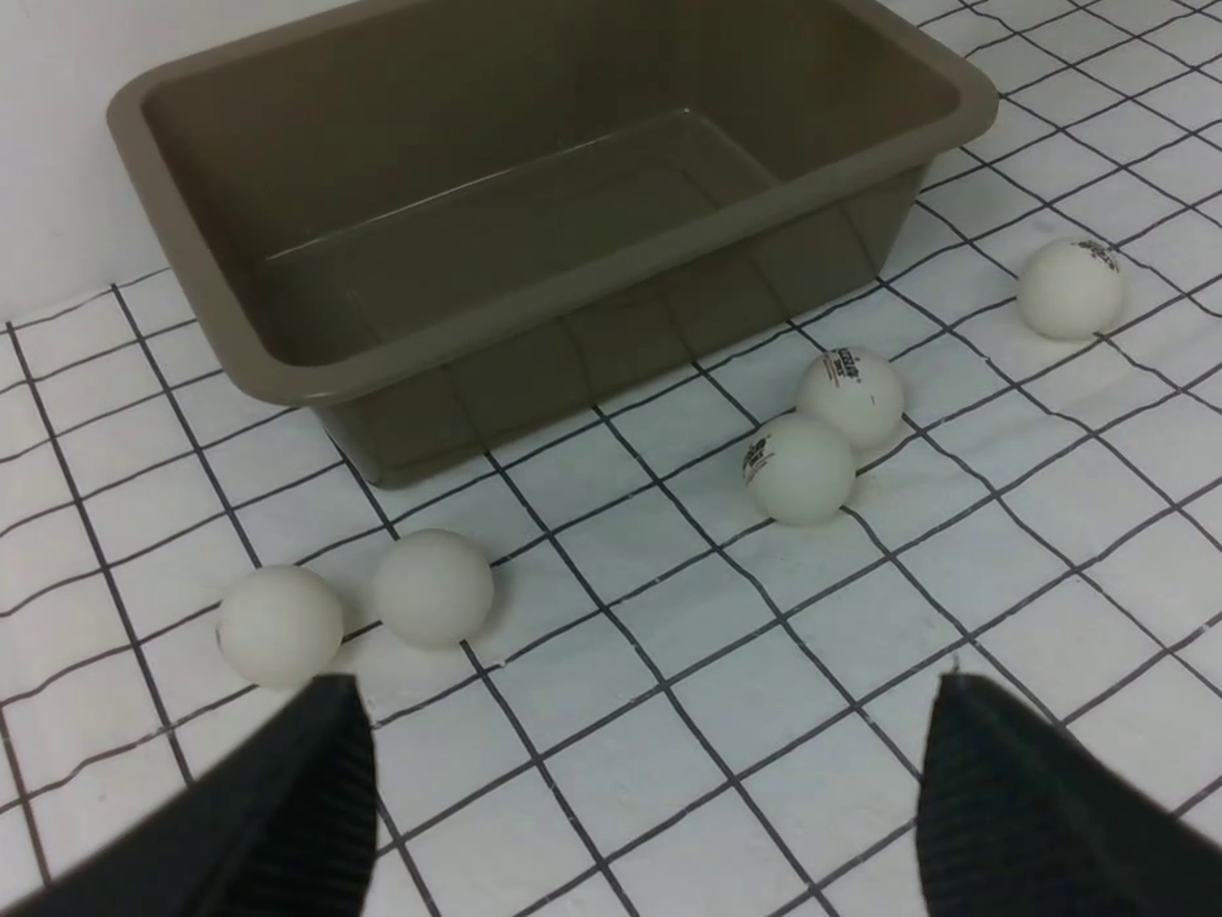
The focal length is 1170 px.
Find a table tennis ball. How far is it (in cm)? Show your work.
Pixel: (1071, 286)
Opposite edges: (1071, 239), (1071, 341)
Size in pixels = 341 - 239 = 102 px
Actual size ≈ 4.0 cm
Depth = focal length × actual size / size in pixels = 1170 × 4.0 / 102 = 45.9 cm
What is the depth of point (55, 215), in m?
0.507
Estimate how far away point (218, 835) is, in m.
0.085
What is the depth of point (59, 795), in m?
0.373
